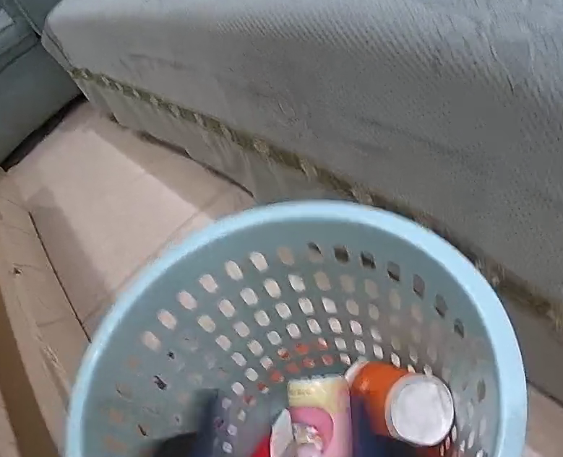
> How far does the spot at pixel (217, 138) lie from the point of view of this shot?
698 mm
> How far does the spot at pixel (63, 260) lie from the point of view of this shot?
917 mm
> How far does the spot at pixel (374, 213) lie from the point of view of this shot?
284 mm
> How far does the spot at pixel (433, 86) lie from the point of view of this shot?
298 mm
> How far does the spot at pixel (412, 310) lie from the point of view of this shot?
302 mm
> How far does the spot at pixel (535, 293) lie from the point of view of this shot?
348 mm
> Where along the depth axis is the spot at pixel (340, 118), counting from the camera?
416 mm
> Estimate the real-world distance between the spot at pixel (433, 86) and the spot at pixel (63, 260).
876 mm
